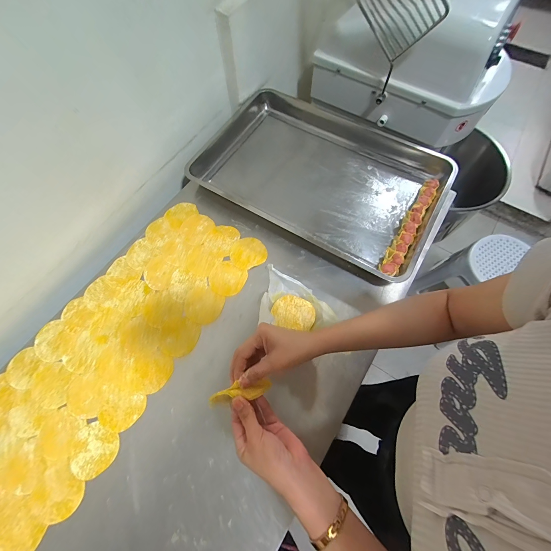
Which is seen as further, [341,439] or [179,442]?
[341,439]

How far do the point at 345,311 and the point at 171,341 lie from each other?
368 millimetres

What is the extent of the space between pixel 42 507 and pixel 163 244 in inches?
20.12

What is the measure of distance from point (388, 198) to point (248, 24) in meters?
0.61

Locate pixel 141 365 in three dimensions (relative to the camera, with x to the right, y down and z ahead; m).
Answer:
(-0.267, 0.179, 0.525)

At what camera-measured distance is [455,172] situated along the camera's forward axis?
2.119ft

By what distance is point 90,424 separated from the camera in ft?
1.59

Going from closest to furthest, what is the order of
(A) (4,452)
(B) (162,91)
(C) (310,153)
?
(A) (4,452)
(B) (162,91)
(C) (310,153)

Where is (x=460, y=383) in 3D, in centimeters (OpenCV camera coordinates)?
(15.3, 8.9, 21.9)

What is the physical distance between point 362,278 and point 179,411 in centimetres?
45.8

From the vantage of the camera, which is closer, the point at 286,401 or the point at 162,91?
the point at 286,401

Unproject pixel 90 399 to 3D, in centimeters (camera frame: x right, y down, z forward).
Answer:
(-34.9, 23.4, 50.0)

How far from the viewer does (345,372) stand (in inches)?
20.48

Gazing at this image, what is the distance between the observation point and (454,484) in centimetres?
18.9

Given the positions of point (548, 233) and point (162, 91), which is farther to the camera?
point (548, 233)

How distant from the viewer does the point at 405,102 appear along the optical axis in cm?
75.0

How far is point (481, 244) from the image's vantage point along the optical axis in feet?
3.22

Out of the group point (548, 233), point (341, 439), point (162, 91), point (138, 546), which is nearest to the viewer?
point (138, 546)

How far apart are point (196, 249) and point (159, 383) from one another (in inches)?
11.71

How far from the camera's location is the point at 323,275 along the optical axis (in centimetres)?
59.4

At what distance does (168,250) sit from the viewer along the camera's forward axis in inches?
24.51

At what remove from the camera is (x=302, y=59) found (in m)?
0.92

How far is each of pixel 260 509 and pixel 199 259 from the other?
482mm
